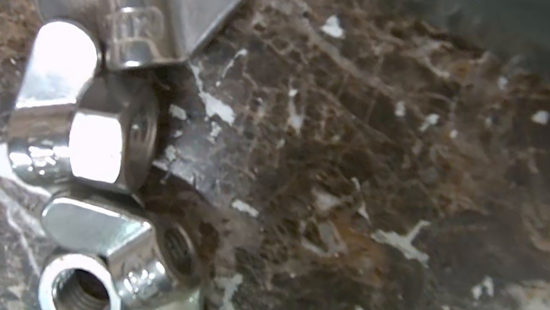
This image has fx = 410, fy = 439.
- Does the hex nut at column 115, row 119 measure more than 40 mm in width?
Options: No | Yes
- No
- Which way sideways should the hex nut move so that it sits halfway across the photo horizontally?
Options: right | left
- right
